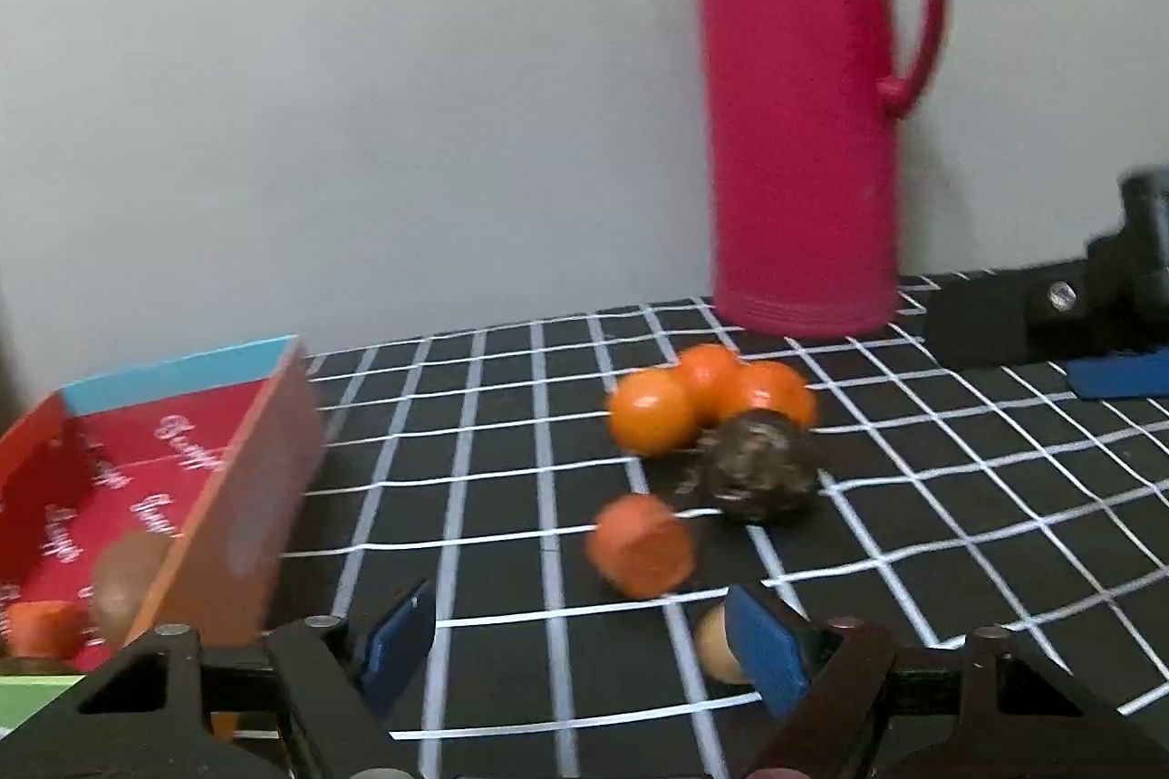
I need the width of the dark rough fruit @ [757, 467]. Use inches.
2.0 in
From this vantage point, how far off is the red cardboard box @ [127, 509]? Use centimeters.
29.7 cm
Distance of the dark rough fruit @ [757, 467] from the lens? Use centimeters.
24.2 cm
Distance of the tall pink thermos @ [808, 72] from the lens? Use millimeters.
333 mm
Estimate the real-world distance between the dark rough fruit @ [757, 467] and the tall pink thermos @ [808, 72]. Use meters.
0.246 m
